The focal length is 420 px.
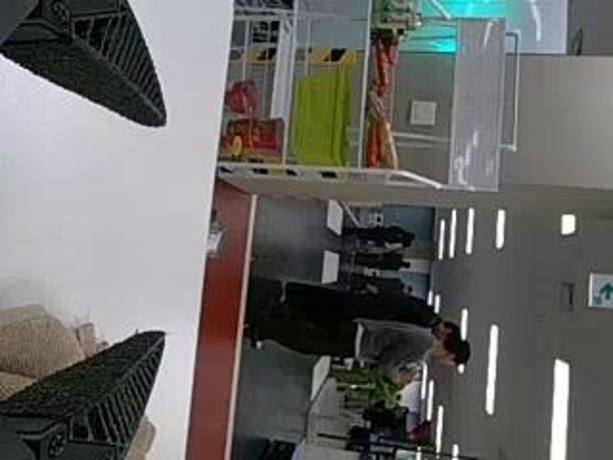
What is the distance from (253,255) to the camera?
10.986ft

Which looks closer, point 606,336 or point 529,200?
point 529,200

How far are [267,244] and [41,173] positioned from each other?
11.078 feet

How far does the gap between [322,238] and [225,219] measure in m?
3.785

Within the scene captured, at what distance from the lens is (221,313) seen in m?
2.849

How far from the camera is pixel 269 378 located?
4.039 m

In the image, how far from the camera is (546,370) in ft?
13.376

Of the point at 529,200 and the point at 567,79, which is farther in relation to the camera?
the point at 529,200

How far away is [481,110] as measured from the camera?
1626mm

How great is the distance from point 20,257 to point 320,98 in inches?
54.41

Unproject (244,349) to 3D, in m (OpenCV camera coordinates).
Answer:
(-0.481, 0.938, 3.280)

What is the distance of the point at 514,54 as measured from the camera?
202.5 cm

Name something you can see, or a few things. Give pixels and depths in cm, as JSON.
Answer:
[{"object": "towel", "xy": [27, 340], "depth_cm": 29.4}]

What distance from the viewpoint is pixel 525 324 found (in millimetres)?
4818

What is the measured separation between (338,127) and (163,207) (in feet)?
3.818

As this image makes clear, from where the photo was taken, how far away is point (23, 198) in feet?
0.953

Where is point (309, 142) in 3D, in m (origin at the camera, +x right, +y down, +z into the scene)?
(0.013, -0.323, 1.539)

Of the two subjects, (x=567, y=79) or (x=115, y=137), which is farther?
(x=567, y=79)
